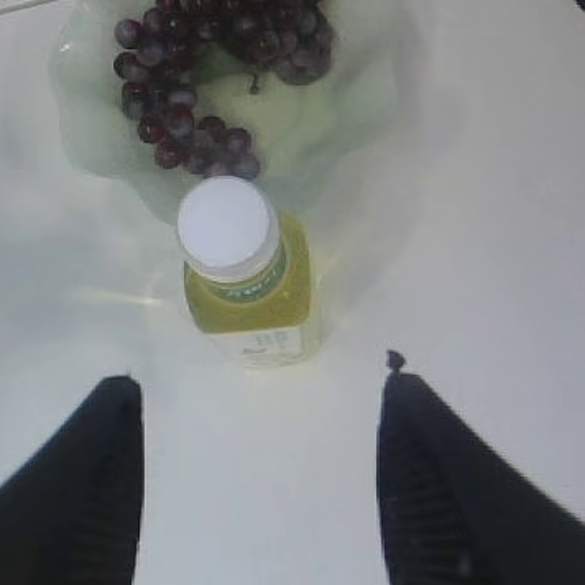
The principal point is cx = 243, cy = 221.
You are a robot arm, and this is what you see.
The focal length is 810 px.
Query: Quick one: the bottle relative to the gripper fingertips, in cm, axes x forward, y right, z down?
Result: 20.3, -0.1, -1.1
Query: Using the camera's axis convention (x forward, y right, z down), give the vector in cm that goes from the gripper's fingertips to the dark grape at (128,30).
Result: 39.9, -7.7, -15.5
